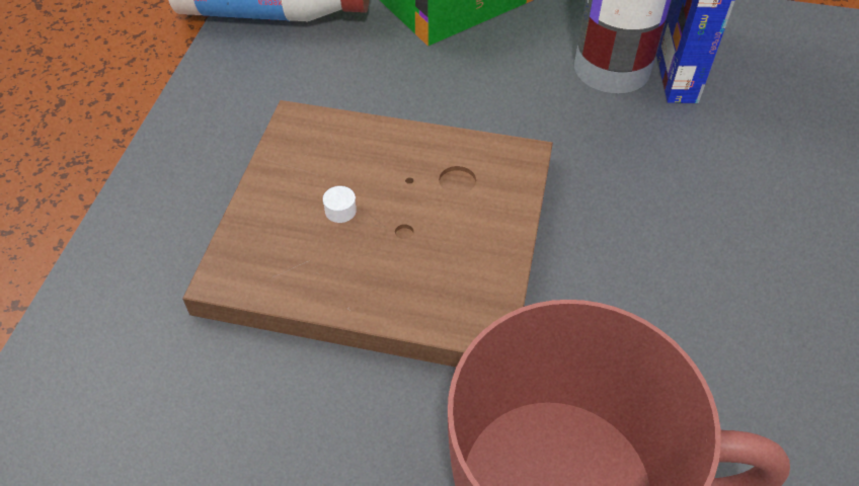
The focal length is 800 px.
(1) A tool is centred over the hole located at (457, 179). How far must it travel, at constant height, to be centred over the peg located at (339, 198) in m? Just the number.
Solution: 0.058
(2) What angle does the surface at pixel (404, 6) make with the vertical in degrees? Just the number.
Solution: 0
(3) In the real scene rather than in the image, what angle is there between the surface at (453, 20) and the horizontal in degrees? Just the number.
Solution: 90
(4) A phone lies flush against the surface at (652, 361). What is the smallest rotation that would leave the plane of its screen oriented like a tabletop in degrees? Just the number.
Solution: 87
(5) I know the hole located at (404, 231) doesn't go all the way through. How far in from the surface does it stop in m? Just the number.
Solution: 0.003
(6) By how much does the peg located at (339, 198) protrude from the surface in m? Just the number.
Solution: 0.009
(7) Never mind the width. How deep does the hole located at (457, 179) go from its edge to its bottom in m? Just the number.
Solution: 0.003
